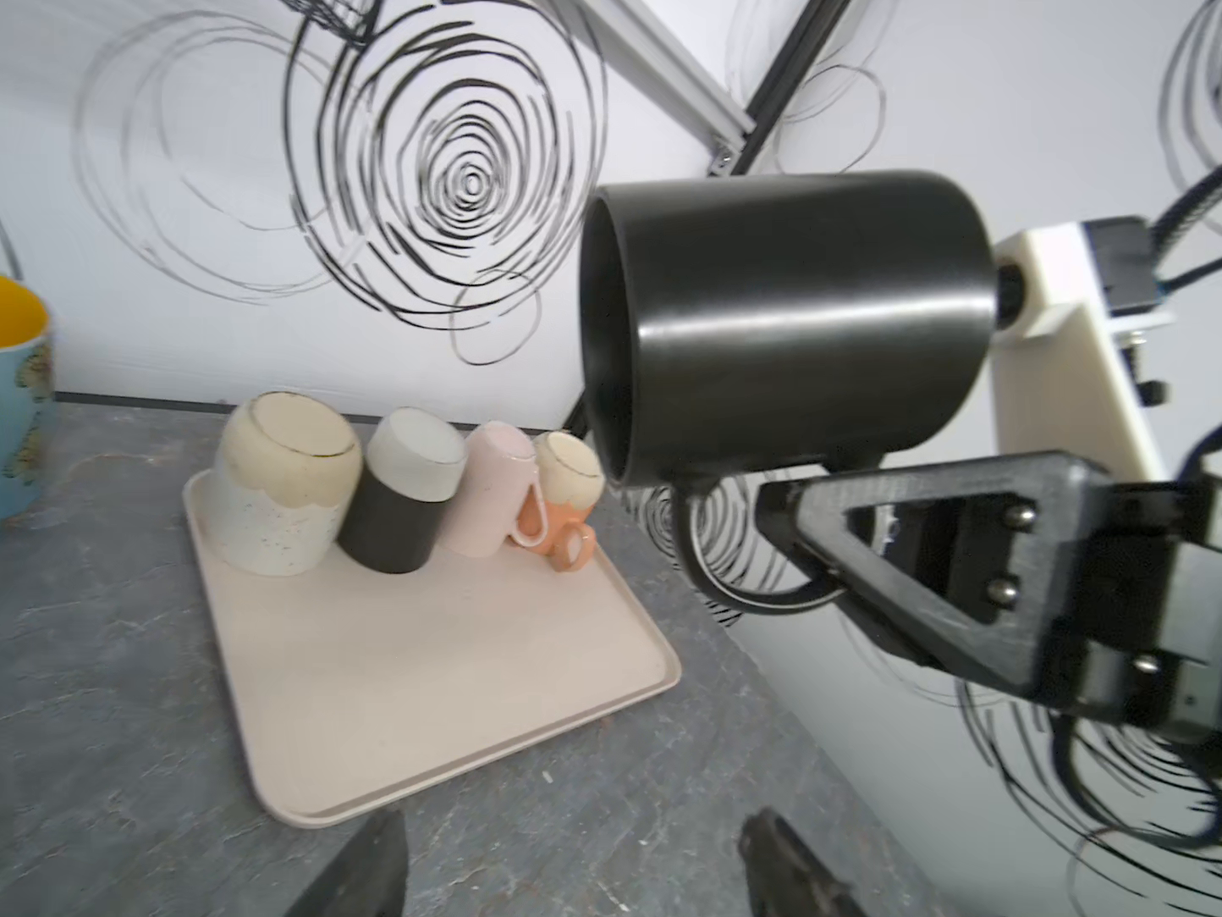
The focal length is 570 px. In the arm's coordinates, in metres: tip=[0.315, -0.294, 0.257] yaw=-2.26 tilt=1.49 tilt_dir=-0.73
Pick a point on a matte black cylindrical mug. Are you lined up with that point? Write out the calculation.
Matte black cylindrical mug: at (788, 303)
Spot straight below the gripper: below the image
Gap right in the image ≈ 0.018 m
Gap up in the image ≈ 0.093 m
Image right, in the arm's axes = (cos(yaw), sin(yaw)) = (cos(-2.26), sin(-2.26)) = (-0.636, -0.772)
Image up, in the arm's axes = (-sin(yaw), cos(yaw)) = (0.772, -0.636)
Move = gap right * image right + gap up * image up = 0.018 * (-0.636, -0.772) + 0.093 * (0.772, -0.636) = (0.060, -0.073) m
Goal = tip + move = (0.315, -0.294) + (0.060, -0.073) = (0.375, -0.367) m
Distance to move = sqrt(0.060^2 + (-0.073)^2) = 0.094 m
Lined up (within 0.02 m)? 0.094 >= 0.02, so no
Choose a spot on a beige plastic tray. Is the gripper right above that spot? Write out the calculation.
Beige plastic tray: at (404, 677)
Spot straight below the gripper: below the image
Gap right in the image ≈ 0.004 m
Gap up in the image ≈ 0.229 m
Image right, in the arm's axes = (cos(yaw), sin(yaw)) = (cos(-2.26), sin(-2.26)) = (-0.636, -0.772)
Image up, in the arm's axes = (-sin(yaw), cos(yaw)) = (0.772, -0.636)
Move = gap right * image right + gap up * image up = 0.004 * (-0.636, -0.772) + 0.229 * (0.772, -0.636) = (0.174, -0.149) m
Goal = tip + move = (0.315, -0.294) + (0.174, -0.149) = (0.489, -0.443) m
Distance to move = sqrt(0.174^2 + (-0.149)^2) = 0.229 m
Lined up (within 0.02 m)? 0.229 >= 0.02, so no
